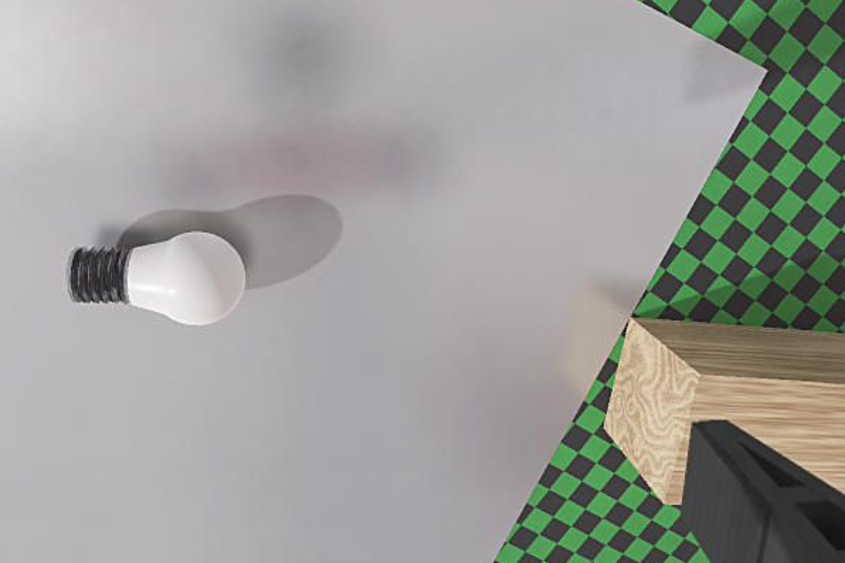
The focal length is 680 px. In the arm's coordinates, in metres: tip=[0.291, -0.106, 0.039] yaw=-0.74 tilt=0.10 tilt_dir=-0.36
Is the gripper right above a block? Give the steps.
Block: at (808, 410)
Going straight down, the gripper lands at: (317, 255)
Offset right in the picture ~ 0.144 m
Offset up in the picture ~ -0.046 m
Picture right, in the arm's axes = (cos(yaw), sin(yaw)) = (cos(-0.74), sin(-0.74)) = (0.738, -0.674)
Picture up, in the arm's axes = (-sin(yaw), cos(yaw)) = (0.674, 0.738)
Move = offset right * picture right + offset up * picture up = 0.144 * (0.738, -0.674) + (-0.046) * (0.674, 0.738) = (0.075, -0.131) m
Target = tip + move = (0.291, -0.106) + (0.075, -0.131) = (0.366, -0.237) m
Length of the move = sqrt(0.075**2 + (-0.131)**2) = 0.151 m
Lined up (within 0.02 m)? 0.151 >= 0.02, so no
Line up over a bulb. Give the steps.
Bulb: at (162, 277)
Going straight down, the gripper lands at: (317, 255)
Offset right in the picture ~ -0.043 m
Offset up in the picture ~ 0.004 m
Picture right, in the arm's axes = (cos(yaw), sin(yaw)) = (cos(-0.74), sin(-0.74)) = (0.738, -0.674)
Picture up, in the arm's axes = (-sin(yaw), cos(yaw)) = (0.674, 0.738)
Move = offset right * picture right + offset up * picture up = -0.043 * (0.738, -0.674) + 0.004 * (0.674, 0.738) = (-0.029, 0.032) m
Target = tip + move = (0.291, -0.106) + (-0.029, 0.032) = (0.262, -0.074) m
Length of the move = sqrt((-0.029)**2 + 0.032**2) = 0.043 m
Lined up before the move (within 0.02 m)? 0.043 >= 0.02, so no
